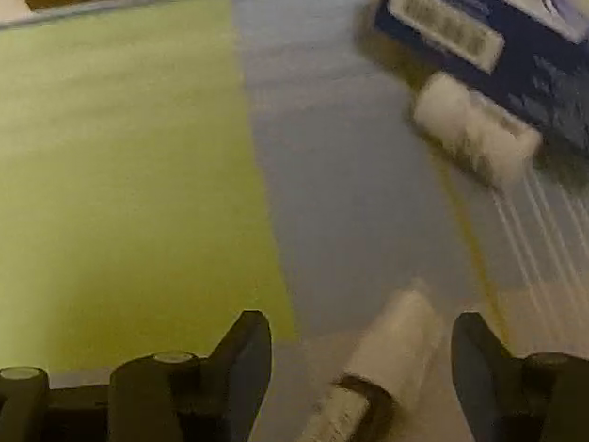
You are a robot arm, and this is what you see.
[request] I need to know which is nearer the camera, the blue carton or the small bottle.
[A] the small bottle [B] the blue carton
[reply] A
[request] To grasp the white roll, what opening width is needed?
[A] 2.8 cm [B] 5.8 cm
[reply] A
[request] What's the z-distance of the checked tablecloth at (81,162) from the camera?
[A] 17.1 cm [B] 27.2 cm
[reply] B
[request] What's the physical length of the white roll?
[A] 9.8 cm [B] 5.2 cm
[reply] B
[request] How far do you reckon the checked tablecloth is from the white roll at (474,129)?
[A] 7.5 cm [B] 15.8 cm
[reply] B
